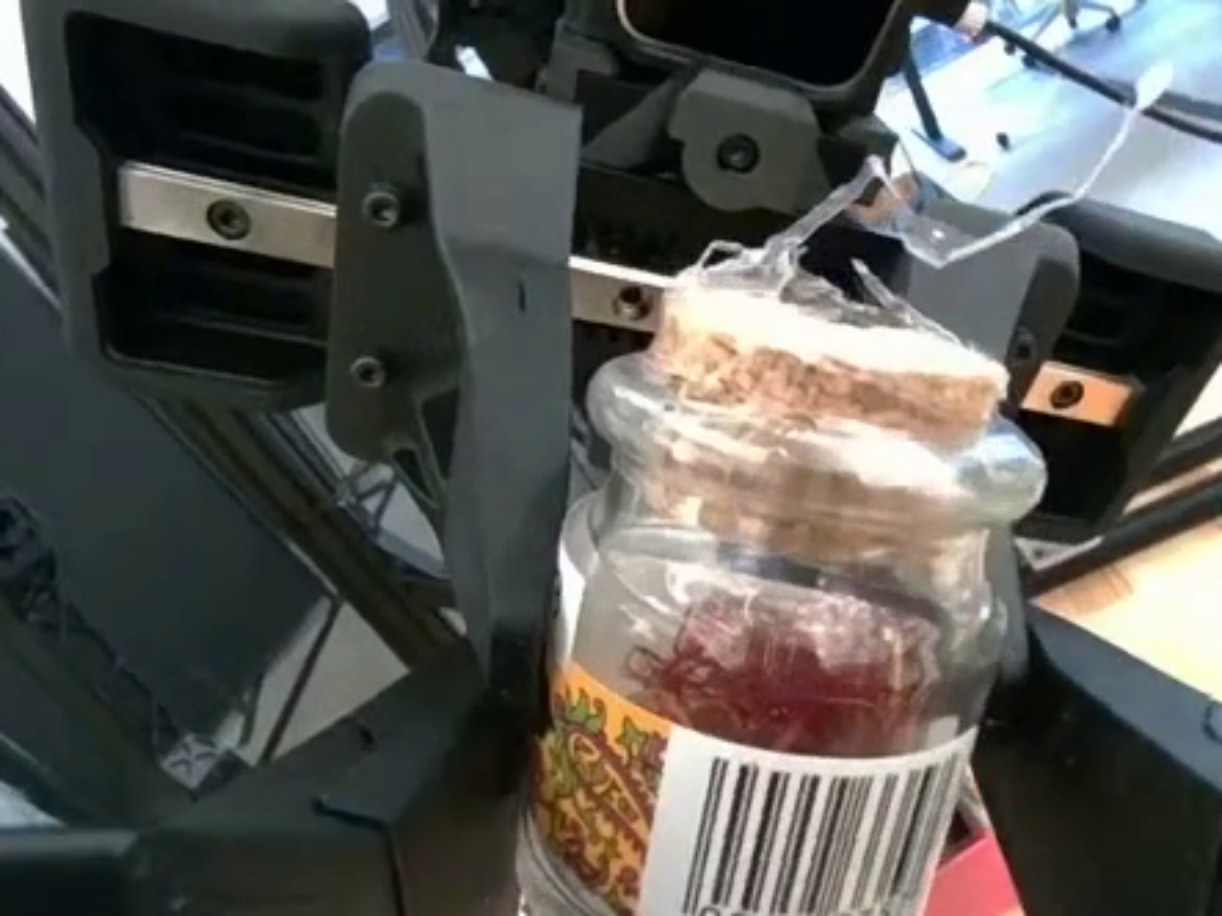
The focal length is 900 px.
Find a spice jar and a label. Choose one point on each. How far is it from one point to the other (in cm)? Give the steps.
Spice jar: at (776, 663), depth ≈ 6.5 cm
Label: at (801, 837), depth ≈ 6.9 cm
Offset across the image ≈ 1.4 cm
Depth offset = 6.9 - 6.5 = 0.4 cm
Total distance = sqrt(offset across the image^2 + depth offset^2) = sqrt(1.4^2 + 0.4^2) = 1.5 cm
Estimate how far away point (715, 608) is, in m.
0.066
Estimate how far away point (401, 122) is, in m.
0.112
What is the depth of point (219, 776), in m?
0.696
